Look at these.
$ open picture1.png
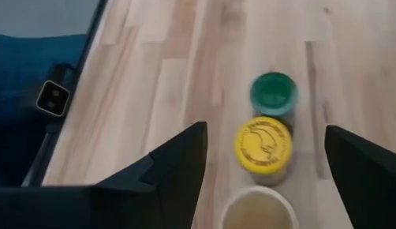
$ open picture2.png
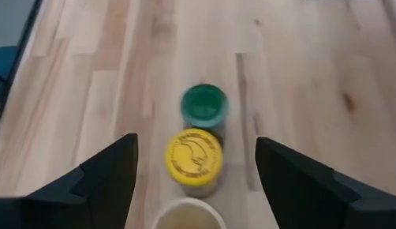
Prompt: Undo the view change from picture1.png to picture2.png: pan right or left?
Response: Left

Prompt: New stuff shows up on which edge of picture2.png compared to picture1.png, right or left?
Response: Right

